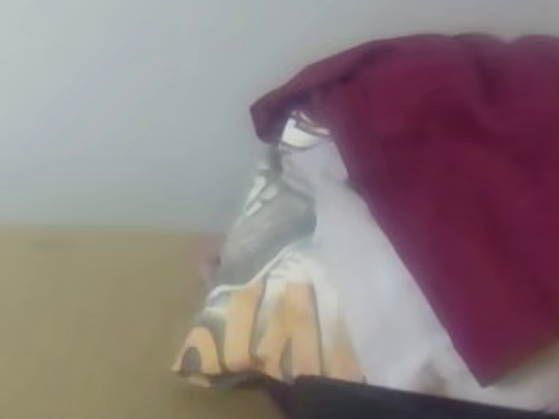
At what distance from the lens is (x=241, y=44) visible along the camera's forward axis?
64.0cm

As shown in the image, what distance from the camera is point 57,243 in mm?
509

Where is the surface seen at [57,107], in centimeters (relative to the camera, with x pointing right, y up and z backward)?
(-21.7, 10.4, -61.5)

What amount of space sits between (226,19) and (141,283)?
0.974ft

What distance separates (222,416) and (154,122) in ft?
1.265

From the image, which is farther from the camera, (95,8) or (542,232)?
(95,8)

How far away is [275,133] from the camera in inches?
17.13

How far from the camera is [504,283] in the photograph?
0.749 ft

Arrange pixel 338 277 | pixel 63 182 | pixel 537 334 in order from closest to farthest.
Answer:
pixel 537 334 → pixel 338 277 → pixel 63 182

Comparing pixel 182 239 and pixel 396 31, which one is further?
pixel 396 31

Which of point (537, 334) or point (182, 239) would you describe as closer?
point (537, 334)

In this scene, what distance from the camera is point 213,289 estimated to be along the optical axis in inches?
14.04

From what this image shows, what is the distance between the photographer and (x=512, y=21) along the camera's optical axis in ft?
2.321

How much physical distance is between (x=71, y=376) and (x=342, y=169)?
0.184 metres

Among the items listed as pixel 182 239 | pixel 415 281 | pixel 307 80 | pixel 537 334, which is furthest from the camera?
pixel 182 239

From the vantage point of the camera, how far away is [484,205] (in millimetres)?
245

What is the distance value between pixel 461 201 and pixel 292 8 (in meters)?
0.442

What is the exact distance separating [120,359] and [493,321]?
22.4 centimetres

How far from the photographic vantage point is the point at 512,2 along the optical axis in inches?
27.56

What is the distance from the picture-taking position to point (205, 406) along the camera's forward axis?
0.334m

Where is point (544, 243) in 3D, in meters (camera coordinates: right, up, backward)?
(0.100, -0.012, -0.229)

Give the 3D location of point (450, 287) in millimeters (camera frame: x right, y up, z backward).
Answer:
(65, -28, -239)

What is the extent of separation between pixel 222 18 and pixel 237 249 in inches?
13.39
